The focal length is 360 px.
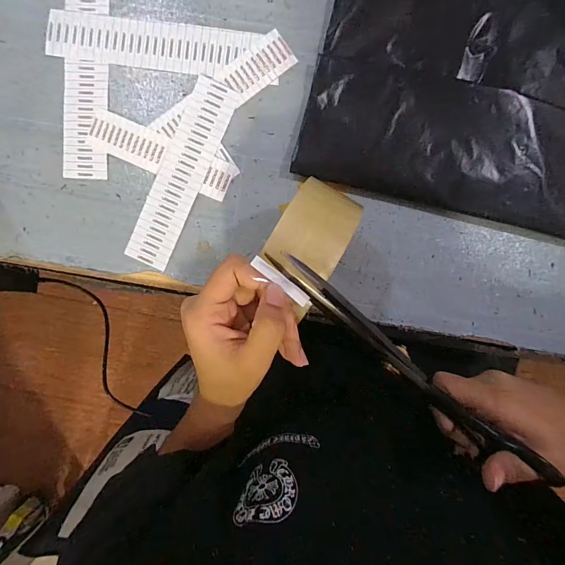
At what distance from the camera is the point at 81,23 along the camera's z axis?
34.5 cm

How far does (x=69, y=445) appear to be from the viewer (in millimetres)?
1141

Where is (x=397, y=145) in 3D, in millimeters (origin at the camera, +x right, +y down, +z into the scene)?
(107, -128, 332)

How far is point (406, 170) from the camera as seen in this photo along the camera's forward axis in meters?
0.338

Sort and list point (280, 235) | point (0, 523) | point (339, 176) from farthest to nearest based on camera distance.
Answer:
point (0, 523) → point (339, 176) → point (280, 235)

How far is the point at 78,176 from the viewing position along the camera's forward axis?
1.161 feet

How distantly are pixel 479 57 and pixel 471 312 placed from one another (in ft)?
0.766

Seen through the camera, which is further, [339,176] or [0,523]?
[0,523]

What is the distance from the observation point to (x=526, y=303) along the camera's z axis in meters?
0.349

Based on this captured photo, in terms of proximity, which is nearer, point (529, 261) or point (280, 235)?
point (280, 235)

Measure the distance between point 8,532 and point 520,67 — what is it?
150.7cm

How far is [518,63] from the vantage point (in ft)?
1.044

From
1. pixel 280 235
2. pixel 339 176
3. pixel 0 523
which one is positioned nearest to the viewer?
pixel 280 235

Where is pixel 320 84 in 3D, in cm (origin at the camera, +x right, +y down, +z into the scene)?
(3.5, -18.6, 33.3)

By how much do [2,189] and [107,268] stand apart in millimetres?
131

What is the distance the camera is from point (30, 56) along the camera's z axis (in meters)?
0.349

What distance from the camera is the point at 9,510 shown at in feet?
3.435

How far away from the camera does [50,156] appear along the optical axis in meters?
0.354

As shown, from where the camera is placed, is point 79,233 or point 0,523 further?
point 0,523

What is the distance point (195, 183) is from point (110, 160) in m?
0.088

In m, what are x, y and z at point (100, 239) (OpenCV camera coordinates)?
(-0.182, -0.043, 0.355)

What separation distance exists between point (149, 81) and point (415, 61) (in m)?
0.252

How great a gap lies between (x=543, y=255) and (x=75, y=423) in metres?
1.302
